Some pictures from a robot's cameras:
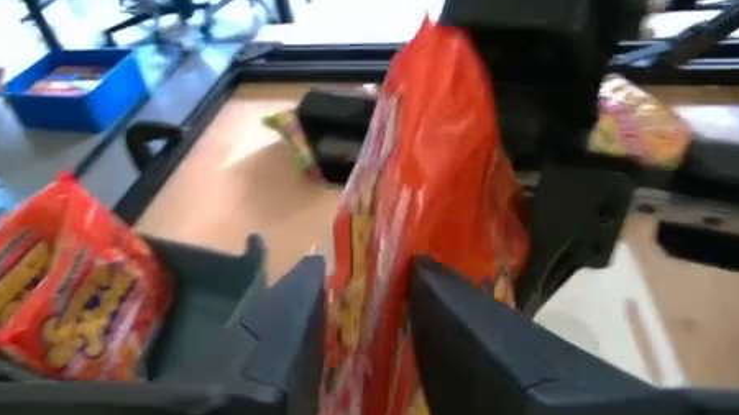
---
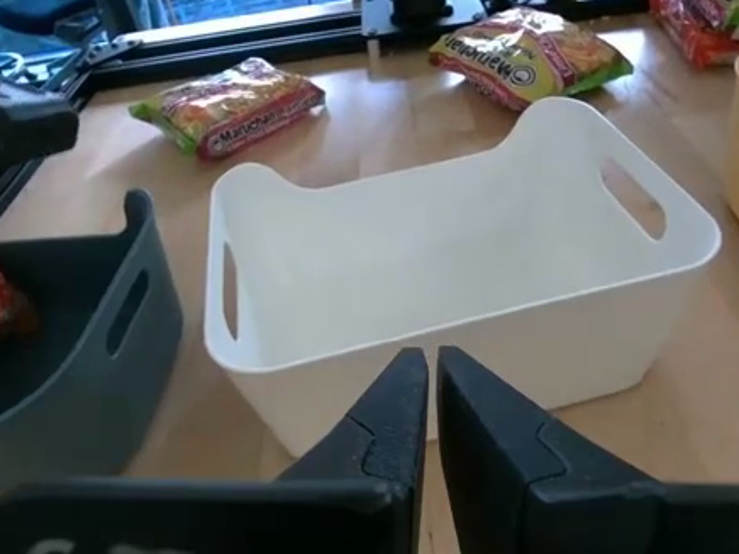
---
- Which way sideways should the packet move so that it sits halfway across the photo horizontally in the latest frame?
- Right
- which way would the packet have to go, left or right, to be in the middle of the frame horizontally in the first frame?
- Right
